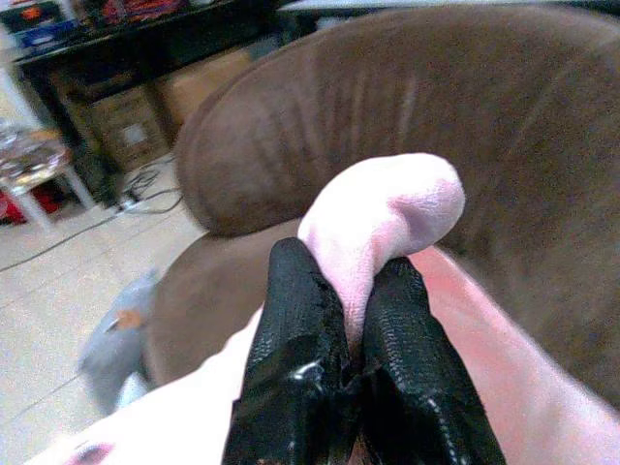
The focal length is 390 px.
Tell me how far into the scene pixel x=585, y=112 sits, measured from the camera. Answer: 45.3 cm
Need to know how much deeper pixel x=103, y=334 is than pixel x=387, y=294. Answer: 63.4 cm
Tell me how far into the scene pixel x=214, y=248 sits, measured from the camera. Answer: 83.2 cm
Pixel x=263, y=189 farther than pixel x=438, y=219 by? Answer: 74.1 cm
